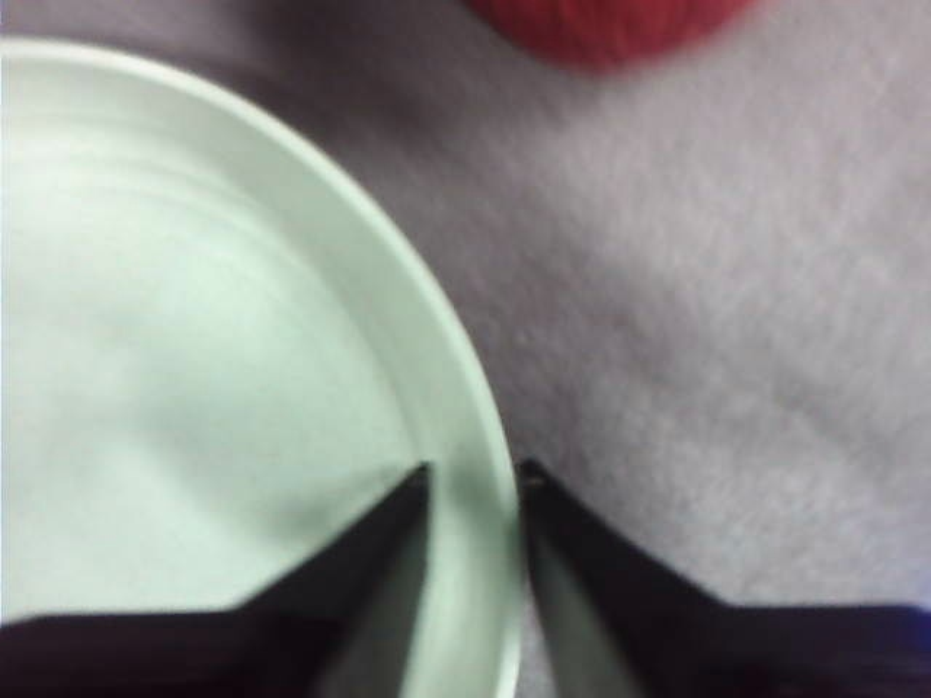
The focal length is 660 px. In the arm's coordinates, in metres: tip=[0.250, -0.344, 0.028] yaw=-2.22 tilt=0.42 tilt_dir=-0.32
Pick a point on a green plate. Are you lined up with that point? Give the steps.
Green plate: at (237, 355)
Where the gripper would land: (475, 483)
Error right in the picture ~ -0.051 m
Error up in the picture ~ 0.027 m
Picture right, in the arm's axes = (cos(yaw), sin(yaw)) = (cos(-2.22), sin(-2.22)) = (-0.605, -0.797)
Picture up, in the arm's axes = (-sin(yaw), cos(yaw)) = (0.797, -0.605)
Move = error right * picture right + error up * picture up = -0.051 * (-0.605, -0.797) + 0.027 * (0.797, -0.605) = (0.052, 0.024) m
Target = tip + move = (0.250, -0.344) + (0.052, 0.024) = (0.302, -0.320) m
Distance to move = sqrt(0.052**2 + 0.024**2) = 0.057 m
Lined up (within 0.02 m)? 0.057 >= 0.02, so no
